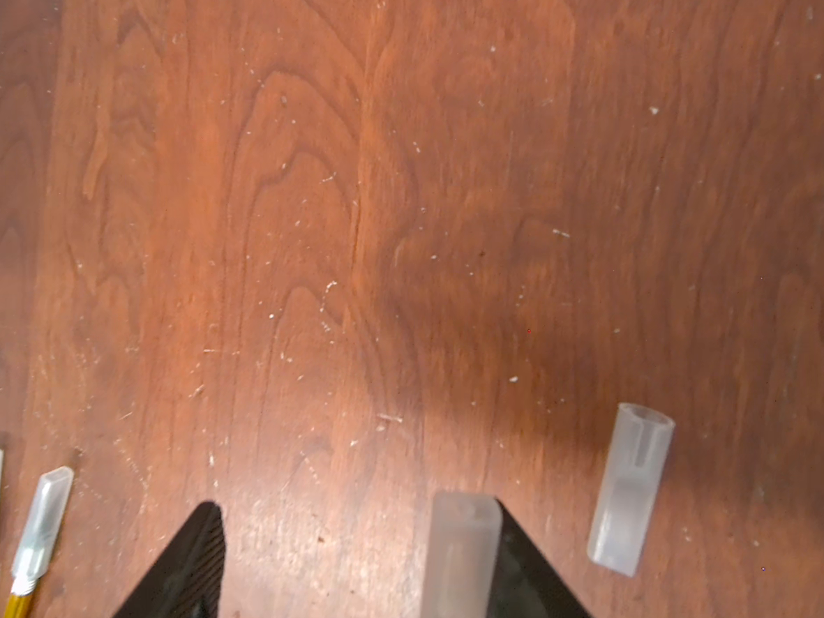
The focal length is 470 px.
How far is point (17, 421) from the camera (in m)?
0.203
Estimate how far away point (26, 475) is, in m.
0.201
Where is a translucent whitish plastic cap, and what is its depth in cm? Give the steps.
Pixel: (56, 483)
Opposite edges: (21, 594), (60, 467)
Size in the image = sqrt((60 - 21)^2 + (594 - 467)^2) = 133 px
Physical size ≈ 5.3 cm
Distance from the camera = focal length * physical size / size in the image = 470 * 5.3 / 133 = 18.7 cm
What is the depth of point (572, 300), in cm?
13.7
